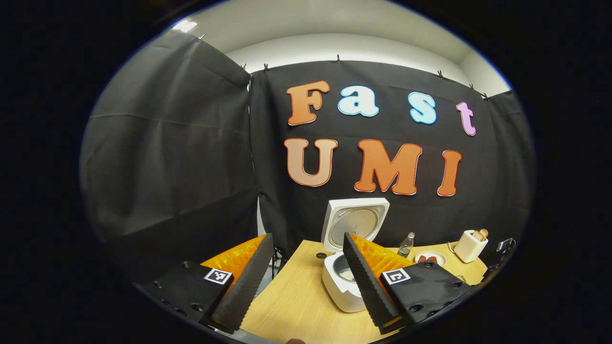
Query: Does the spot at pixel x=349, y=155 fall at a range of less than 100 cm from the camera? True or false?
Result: true
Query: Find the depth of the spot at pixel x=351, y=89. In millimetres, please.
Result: about 760 mm
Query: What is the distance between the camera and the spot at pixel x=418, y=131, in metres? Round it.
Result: about 0.66 m
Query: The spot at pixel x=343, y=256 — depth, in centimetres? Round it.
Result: about 49 cm
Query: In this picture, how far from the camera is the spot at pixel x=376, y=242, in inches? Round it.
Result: about 31 in
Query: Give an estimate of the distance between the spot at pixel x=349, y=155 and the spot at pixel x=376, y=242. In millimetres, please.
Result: about 634 mm
